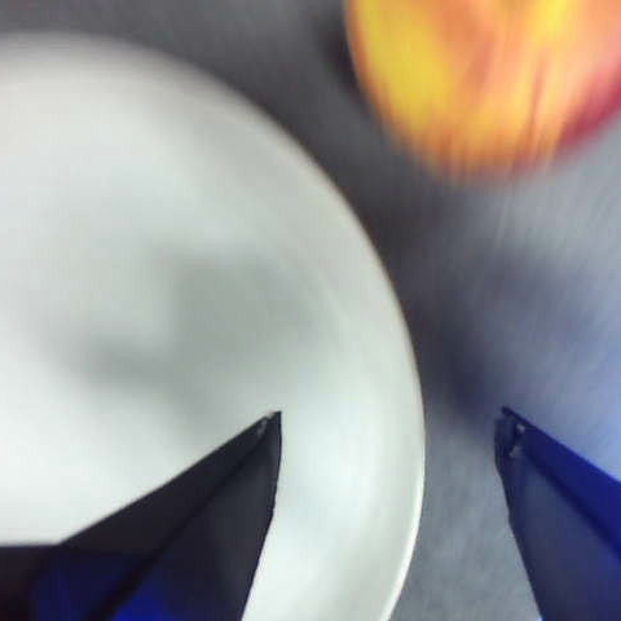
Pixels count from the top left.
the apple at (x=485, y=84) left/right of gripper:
Right
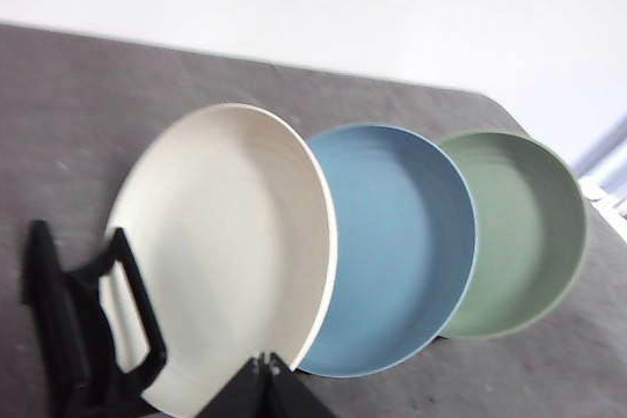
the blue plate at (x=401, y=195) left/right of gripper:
Right
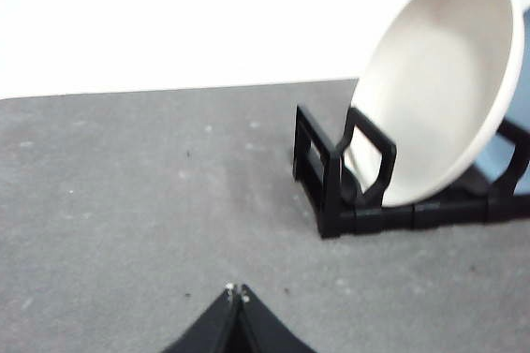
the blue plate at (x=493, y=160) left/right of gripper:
Right
